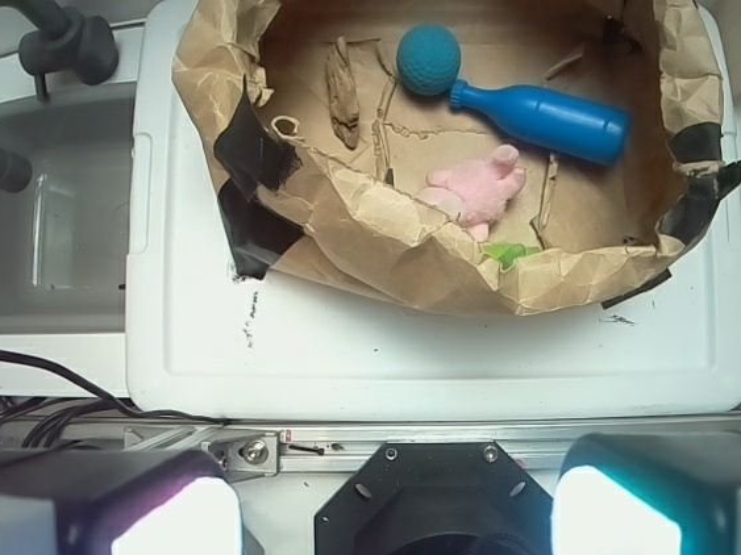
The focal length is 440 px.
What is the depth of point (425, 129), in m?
0.276
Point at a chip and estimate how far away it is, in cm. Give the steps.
Pixel: (344, 88)
Endpoints: (335, 45), (349, 146)
Apparent span = sqrt((349 - 335)**2 + (146 - 45)**2) = 102 px
Physical span ~ 6.0 cm
Depth = focal length * physical span / apparent span = 440 * 6.0 / 102 = 25.9 cm
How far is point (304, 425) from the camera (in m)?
0.267
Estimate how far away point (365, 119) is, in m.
0.275
